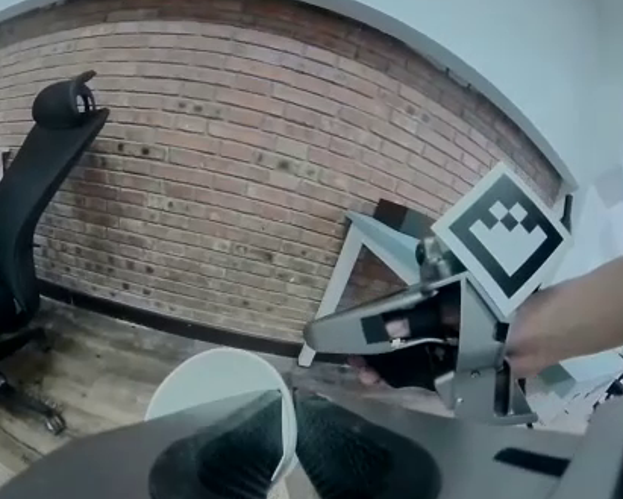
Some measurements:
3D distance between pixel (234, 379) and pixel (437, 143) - 1.04 m.
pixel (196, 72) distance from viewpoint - 0.62 m.
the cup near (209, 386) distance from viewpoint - 0.10 m.
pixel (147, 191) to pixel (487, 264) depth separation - 0.61 m.
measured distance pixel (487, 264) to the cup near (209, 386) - 0.16 m.
